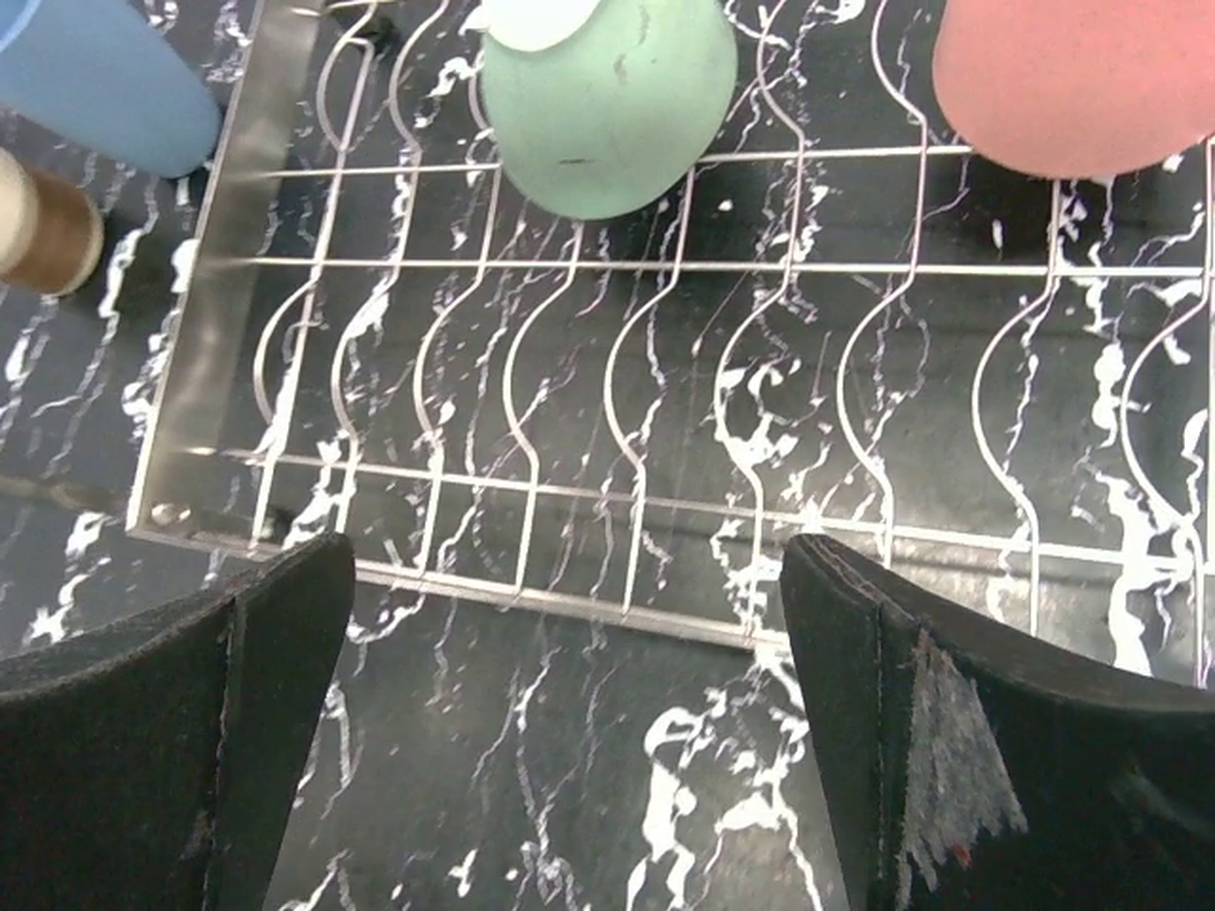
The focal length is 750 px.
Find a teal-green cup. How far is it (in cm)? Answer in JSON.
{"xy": [608, 95], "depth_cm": 22.4}
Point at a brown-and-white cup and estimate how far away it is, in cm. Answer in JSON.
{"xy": [40, 217], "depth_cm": 38.4}
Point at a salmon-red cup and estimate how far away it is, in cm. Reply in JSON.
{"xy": [1075, 84], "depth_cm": 19.1}
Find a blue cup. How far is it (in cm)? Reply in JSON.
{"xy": [103, 76], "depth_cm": 34.0}
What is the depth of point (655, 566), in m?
0.28
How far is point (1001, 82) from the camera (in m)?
0.20
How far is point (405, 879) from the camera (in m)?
0.29
